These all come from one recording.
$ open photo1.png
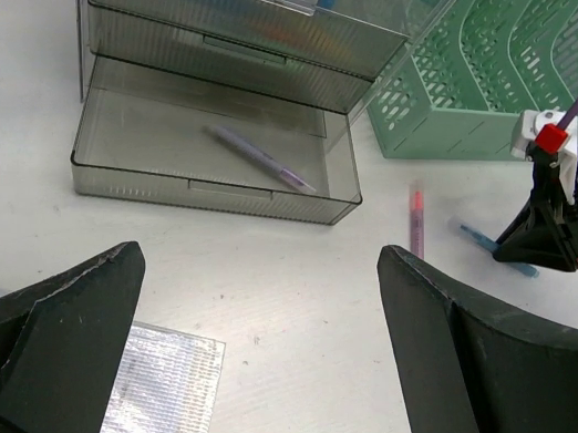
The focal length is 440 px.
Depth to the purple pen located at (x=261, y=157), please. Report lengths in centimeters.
43.3 centimeters
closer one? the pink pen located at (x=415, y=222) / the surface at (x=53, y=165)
the surface at (x=53, y=165)
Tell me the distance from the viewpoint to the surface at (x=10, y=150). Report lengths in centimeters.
34.3 centimeters
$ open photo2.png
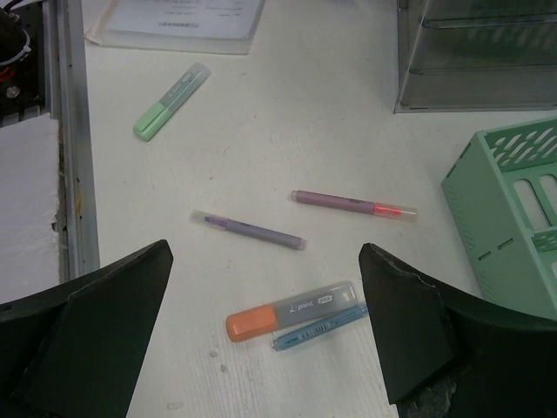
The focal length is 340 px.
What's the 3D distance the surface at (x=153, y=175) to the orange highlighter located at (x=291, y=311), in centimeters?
21.7 centimeters
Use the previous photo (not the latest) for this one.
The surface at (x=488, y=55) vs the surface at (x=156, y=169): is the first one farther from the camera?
yes
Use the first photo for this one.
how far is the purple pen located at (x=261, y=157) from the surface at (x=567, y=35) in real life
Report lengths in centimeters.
49.1 centimeters
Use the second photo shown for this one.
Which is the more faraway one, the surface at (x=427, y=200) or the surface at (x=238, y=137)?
the surface at (x=238, y=137)
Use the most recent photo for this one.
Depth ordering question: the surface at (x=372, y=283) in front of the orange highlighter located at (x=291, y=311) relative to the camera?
yes
